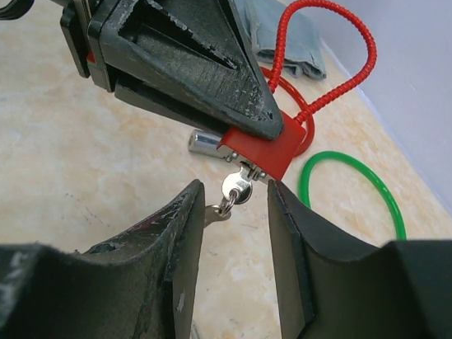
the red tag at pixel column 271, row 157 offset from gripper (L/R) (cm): 1.5 to the right
